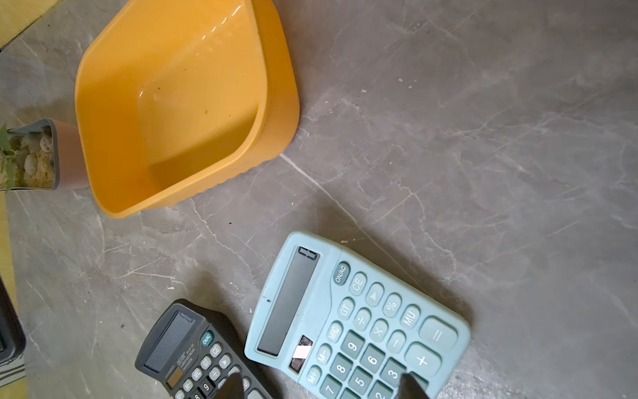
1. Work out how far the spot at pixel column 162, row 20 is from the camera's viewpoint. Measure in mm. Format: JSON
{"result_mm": 293}
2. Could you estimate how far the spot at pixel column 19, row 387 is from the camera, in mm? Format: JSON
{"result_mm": 608}
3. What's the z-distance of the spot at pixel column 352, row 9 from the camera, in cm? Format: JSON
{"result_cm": 25.2}
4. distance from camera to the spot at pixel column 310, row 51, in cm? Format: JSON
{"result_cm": 27.0}
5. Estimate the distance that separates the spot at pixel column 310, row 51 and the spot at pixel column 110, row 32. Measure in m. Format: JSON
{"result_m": 0.196}
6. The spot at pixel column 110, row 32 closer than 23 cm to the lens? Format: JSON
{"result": false}
